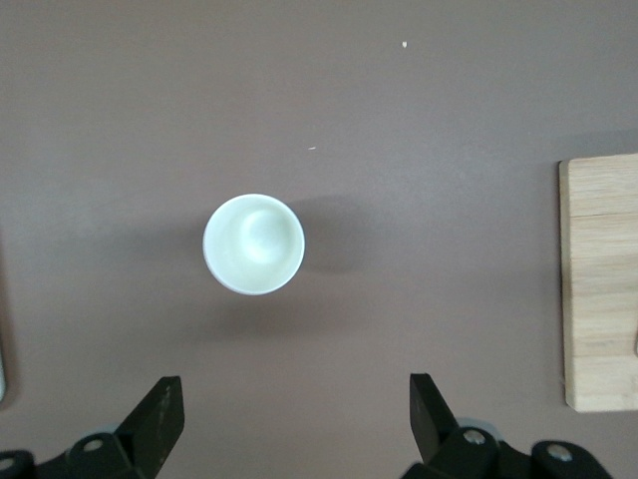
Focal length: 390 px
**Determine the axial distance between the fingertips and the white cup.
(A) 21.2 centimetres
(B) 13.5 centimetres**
A

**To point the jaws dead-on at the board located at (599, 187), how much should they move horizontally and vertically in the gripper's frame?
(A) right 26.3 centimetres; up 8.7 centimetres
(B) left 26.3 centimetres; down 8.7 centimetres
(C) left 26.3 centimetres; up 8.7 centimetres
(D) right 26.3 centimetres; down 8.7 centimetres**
A

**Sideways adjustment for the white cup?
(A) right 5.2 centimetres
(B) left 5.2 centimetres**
B

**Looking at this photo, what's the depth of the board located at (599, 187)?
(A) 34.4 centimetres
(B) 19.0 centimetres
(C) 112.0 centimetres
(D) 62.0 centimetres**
A

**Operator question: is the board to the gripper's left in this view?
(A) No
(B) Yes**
A

